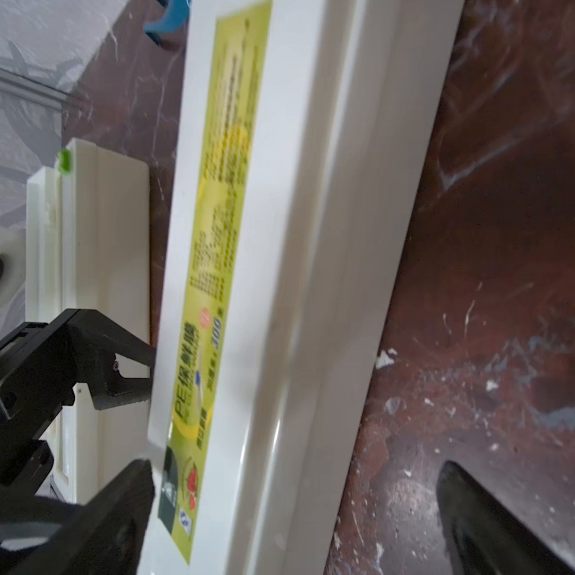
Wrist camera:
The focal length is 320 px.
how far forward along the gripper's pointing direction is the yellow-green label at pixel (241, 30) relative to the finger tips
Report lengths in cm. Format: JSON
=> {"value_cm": 8.2}
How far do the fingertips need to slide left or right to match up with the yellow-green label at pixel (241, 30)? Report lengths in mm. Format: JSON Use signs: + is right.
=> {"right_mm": -19}
